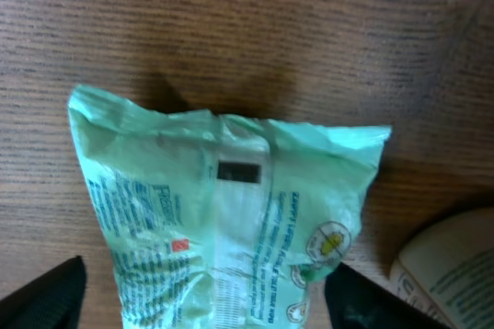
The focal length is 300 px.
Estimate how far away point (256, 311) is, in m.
0.095
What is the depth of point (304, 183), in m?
0.078
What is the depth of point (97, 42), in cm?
8.6
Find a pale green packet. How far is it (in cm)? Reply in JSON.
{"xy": [227, 192], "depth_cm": 7.8}
